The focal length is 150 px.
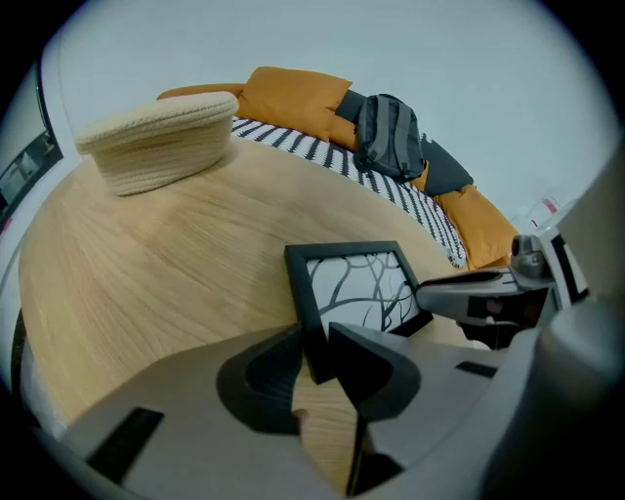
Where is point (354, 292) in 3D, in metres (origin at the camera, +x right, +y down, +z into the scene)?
(0.038, 0.038, 0.131)

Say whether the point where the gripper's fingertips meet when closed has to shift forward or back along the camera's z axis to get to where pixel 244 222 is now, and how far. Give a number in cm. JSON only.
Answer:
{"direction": "forward", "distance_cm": 3.4}

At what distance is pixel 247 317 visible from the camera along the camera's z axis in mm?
101

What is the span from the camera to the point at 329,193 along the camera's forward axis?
218 millimetres

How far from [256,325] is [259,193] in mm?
150

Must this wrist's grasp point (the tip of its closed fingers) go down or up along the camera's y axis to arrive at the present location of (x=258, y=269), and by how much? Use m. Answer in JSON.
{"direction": "up", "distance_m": 0.038}

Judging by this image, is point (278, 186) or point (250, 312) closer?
point (250, 312)

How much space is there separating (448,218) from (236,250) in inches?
36.86

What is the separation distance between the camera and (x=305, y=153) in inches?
17.43

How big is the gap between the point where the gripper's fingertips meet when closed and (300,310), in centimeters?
2.0

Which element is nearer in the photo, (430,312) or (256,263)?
(256,263)

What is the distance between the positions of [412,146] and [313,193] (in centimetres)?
69.6

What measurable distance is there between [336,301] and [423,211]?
624 mm

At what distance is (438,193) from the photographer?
28.19 inches

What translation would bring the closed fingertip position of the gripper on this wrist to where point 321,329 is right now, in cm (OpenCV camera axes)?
(-0.1, 0.9, -0.2)

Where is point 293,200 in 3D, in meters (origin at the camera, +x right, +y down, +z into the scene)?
(-0.025, -0.066, 0.184)

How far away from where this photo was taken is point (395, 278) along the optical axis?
0.157m

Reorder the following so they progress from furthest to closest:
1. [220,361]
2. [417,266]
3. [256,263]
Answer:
[417,266] > [256,263] > [220,361]

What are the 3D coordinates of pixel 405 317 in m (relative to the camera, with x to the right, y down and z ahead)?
(0.100, 0.072, 0.136)

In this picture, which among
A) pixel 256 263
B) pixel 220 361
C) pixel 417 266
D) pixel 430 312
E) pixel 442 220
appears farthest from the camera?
pixel 442 220

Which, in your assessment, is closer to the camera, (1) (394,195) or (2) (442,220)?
(1) (394,195)

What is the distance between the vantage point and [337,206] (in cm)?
20.6

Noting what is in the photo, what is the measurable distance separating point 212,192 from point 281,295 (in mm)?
147

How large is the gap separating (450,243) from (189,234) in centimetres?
78.5

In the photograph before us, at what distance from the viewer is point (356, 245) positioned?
0.490 feet

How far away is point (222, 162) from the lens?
0.613 ft

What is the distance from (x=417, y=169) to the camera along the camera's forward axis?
1.736 feet
